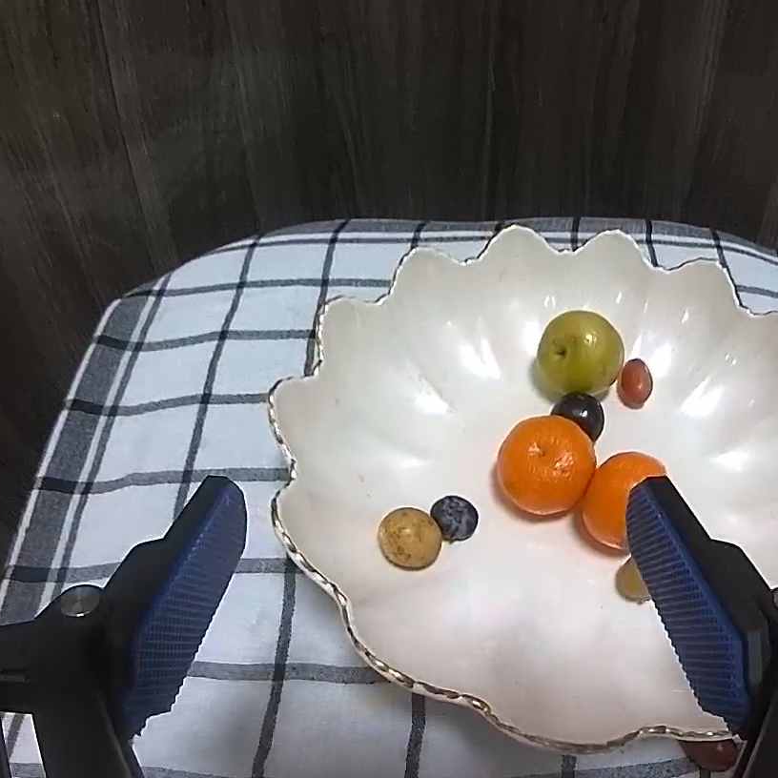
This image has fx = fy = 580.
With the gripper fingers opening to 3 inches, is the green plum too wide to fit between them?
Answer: no
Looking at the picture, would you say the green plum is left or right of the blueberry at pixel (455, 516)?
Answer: right
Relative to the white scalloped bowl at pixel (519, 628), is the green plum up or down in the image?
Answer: up
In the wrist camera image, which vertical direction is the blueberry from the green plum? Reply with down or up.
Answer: down
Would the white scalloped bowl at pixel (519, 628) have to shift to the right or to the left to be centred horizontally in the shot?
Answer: left
